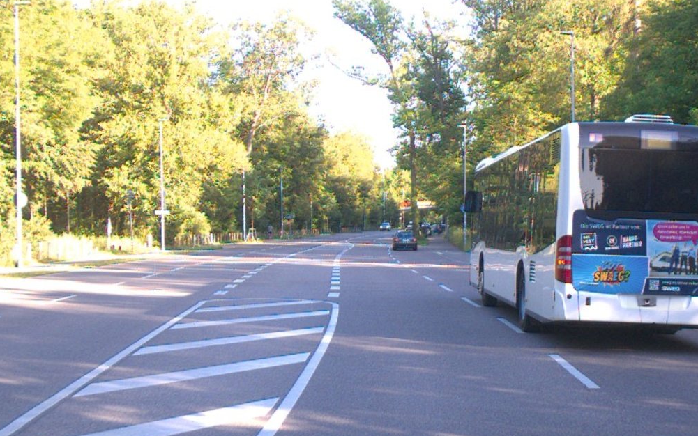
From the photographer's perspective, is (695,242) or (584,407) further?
(695,242)

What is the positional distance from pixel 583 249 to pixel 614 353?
1.49m

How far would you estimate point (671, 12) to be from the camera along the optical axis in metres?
57.5

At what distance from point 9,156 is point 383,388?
46.1m

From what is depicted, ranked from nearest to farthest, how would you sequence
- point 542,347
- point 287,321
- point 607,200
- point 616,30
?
point 607,200, point 542,347, point 287,321, point 616,30

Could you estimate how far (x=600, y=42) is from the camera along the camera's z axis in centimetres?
7787

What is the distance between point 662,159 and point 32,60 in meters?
41.9

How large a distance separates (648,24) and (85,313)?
1826 inches

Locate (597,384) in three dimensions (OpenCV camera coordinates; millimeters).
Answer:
(2514, 1615, 11266)

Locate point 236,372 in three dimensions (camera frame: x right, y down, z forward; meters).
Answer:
(-1.18, 1.56, 11.93)

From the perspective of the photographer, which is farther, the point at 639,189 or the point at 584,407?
the point at 639,189

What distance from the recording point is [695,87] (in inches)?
2108

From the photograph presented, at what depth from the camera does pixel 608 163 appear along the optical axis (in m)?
13.5

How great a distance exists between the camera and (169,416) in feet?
30.1

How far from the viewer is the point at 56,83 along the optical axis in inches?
1927

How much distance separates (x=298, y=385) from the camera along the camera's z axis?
36.2ft

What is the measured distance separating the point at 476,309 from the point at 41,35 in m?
31.5

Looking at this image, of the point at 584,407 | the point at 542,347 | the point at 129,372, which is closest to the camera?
the point at 584,407

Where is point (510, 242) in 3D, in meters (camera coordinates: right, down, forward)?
(2.80, 0.40, 19.39)

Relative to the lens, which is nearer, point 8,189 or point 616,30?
point 8,189

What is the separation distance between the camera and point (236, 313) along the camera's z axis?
65.0ft

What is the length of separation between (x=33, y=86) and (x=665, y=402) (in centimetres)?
4087

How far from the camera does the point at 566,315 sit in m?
13.7
